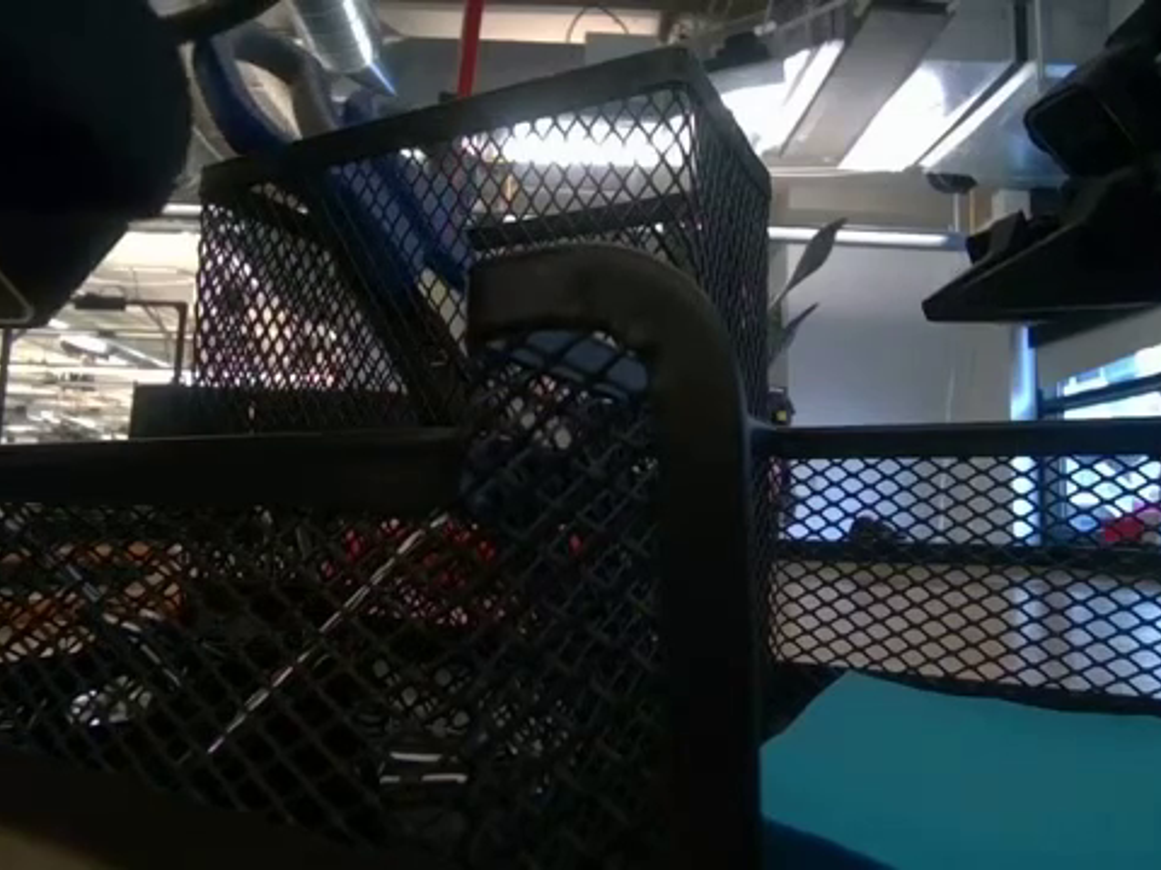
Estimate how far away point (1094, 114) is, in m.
0.363
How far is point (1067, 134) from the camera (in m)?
0.383
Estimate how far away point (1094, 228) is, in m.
0.340
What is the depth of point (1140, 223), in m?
0.327
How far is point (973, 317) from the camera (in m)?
0.394
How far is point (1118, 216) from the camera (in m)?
0.336
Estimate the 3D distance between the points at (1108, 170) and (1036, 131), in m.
0.040
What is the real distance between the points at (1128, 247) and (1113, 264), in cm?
1.1
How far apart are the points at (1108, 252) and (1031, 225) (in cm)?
6.4
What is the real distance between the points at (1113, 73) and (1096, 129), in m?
0.025
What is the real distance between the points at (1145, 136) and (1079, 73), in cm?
4.1
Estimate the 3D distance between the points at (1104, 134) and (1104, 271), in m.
0.072
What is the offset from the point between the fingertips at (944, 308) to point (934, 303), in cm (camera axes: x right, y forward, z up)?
0.3, 1.7, 0.5
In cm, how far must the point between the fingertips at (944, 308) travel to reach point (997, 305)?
2.6
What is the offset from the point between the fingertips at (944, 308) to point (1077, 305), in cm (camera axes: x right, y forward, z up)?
4.4, -3.0, -0.4
